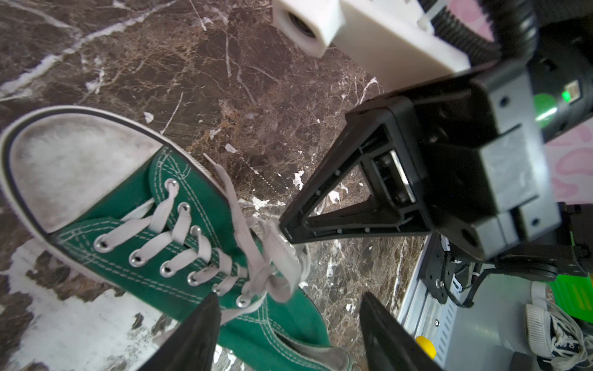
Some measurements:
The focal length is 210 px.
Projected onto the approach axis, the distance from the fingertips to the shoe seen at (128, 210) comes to 4.5 cm.
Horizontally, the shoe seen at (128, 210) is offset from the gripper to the left.
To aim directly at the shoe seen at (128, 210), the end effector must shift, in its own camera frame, up.
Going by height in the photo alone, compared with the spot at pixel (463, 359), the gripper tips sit higher.
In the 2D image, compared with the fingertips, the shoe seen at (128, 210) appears higher.
